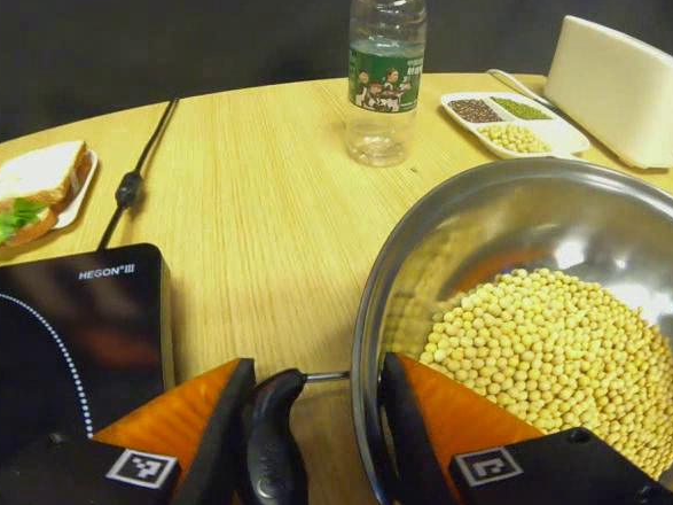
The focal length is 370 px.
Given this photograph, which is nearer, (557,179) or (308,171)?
(557,179)

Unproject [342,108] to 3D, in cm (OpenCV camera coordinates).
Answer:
(0.9, -19.0, 39.7)

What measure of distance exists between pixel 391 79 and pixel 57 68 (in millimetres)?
413

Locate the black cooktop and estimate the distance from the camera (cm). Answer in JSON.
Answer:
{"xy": [15, 343], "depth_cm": 12.4}

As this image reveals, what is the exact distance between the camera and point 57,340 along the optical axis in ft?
0.431

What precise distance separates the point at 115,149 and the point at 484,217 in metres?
0.359

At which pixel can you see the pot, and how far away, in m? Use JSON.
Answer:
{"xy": [565, 297], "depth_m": 0.201}

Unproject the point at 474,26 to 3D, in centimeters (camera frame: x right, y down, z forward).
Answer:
(20.9, -35.9, 40.8)

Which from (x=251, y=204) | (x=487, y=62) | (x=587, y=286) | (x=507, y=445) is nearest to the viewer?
(x=507, y=445)

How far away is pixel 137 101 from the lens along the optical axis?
38.8cm

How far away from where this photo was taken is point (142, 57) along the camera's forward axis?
0.341m

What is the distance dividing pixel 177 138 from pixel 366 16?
0.238 meters

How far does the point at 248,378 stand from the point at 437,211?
0.393ft

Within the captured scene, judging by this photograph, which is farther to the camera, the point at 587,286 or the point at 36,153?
the point at 36,153

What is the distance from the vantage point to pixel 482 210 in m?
0.191

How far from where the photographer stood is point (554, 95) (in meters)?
0.397

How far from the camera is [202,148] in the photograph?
1.071 ft

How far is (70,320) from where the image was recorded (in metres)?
0.140

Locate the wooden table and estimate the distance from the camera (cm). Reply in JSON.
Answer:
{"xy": [256, 183], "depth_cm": 28.6}

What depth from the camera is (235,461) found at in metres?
0.091
